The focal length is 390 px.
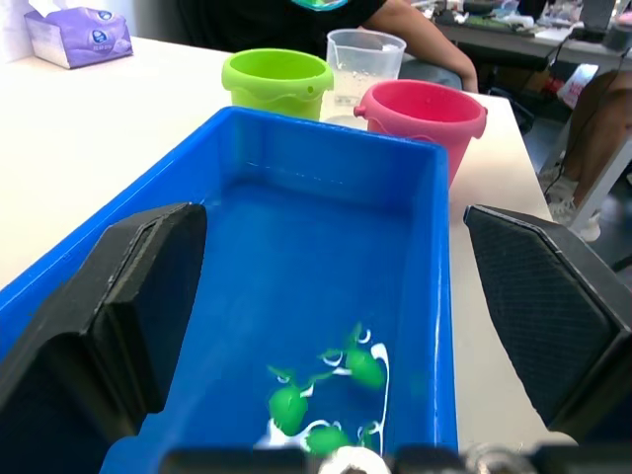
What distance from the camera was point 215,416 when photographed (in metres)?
0.195

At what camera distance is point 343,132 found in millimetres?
312

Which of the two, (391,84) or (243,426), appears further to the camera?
(391,84)

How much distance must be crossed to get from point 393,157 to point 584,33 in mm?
1128

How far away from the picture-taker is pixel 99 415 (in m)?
0.061

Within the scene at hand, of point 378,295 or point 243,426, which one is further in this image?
point 378,295

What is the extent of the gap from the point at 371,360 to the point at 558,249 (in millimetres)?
166

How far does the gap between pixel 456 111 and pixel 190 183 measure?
0.263 metres

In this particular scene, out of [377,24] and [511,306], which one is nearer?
[511,306]

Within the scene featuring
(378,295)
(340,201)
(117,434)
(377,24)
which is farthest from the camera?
(377,24)

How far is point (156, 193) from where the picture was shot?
244mm

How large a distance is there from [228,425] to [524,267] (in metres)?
0.169

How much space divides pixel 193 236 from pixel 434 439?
4.27 inches

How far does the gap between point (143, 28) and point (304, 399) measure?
907 millimetres

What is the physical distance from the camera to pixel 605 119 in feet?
3.888

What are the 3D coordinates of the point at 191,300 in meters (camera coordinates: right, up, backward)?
(-0.027, -0.014, -0.085)

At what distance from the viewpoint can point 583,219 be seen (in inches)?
52.04

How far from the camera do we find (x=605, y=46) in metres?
1.009

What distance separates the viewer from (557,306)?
0.065 m

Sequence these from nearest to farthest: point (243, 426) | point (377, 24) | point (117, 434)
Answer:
point (117, 434), point (243, 426), point (377, 24)

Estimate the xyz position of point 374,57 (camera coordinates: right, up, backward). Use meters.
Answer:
(0.069, 0.202, -0.430)

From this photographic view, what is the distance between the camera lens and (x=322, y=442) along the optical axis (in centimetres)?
18.2

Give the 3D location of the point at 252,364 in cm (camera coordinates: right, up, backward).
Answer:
(-3.4, -7.1, -21.7)
